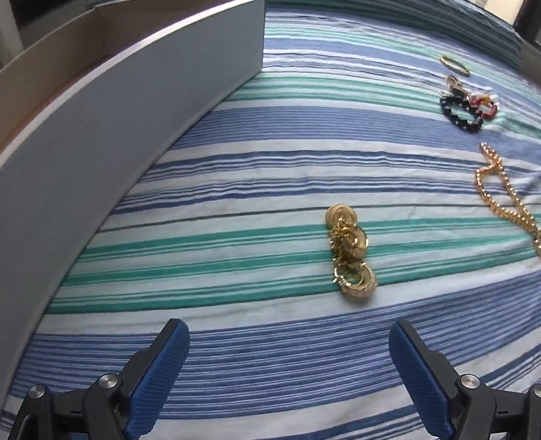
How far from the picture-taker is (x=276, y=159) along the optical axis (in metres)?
0.22

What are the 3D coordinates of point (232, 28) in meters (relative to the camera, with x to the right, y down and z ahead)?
(-0.037, -0.176, 0.213)

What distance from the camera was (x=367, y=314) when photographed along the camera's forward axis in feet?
0.51

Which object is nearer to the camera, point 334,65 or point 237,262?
point 237,262

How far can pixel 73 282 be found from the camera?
0.16m

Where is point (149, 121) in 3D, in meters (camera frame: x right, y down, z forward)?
(-0.091, -0.075, 0.189)

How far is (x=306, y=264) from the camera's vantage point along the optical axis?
0.569 ft

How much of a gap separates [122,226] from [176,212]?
0.140 ft

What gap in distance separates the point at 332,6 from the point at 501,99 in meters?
0.40

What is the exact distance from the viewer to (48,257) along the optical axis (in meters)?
0.14

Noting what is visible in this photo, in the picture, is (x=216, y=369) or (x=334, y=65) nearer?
(x=216, y=369)

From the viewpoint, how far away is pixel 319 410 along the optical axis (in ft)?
0.41

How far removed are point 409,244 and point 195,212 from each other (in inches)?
6.03

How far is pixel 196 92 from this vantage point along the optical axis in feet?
0.73

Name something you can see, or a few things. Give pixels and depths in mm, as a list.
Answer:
- striped bedspread [244,172]: 212 mm
- grey box [131,136]: 179 mm

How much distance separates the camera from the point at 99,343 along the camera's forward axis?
0.14m

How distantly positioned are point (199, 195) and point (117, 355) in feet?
0.40
